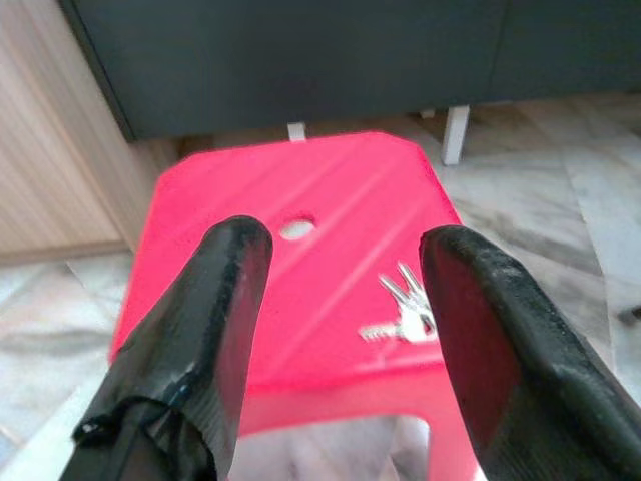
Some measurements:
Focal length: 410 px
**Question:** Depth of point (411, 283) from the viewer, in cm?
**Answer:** 25.6

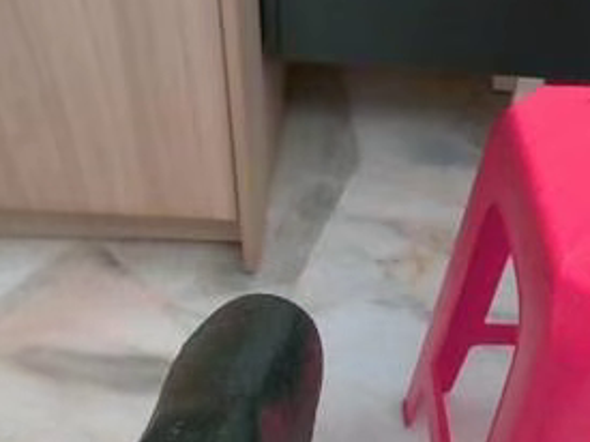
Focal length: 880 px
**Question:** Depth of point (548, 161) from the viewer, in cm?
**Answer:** 58.0

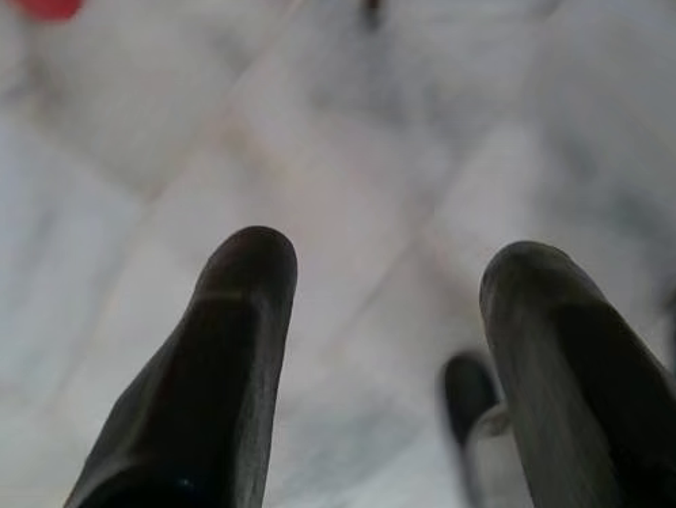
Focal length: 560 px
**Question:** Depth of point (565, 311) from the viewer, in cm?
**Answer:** 7.5

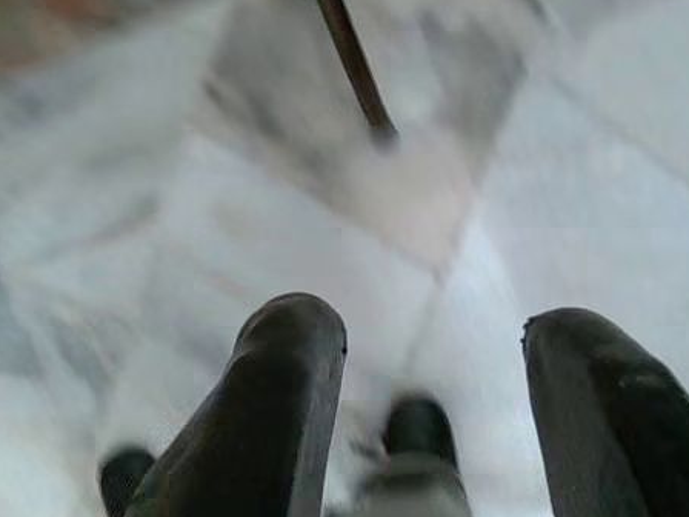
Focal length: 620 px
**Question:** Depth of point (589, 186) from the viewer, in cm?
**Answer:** 61.3

